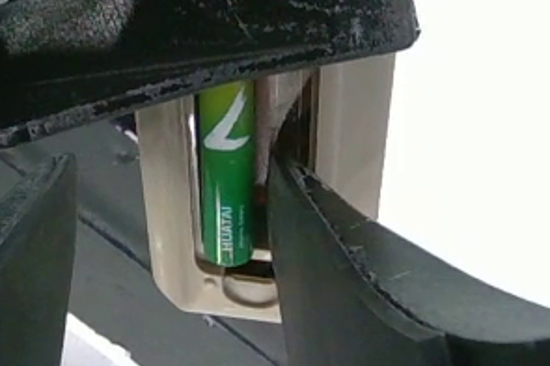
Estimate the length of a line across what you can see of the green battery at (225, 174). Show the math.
Physical size ≈ 1.1 cm
Opposite edges: (200, 174), (254, 174)
Size in pixels = 254 - 200 = 54 px
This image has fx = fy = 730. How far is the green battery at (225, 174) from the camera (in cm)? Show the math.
Distance = focal length * physical size / size in pixels = 730 * 1.1 / 54 = 14.9 cm
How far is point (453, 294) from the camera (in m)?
0.079
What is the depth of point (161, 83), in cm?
11.6
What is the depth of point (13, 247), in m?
0.096
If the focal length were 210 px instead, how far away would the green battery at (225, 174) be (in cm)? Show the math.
Distance = focal length * physical size / size in pixels = 210 * 1.1 / 54 = 4.3 cm
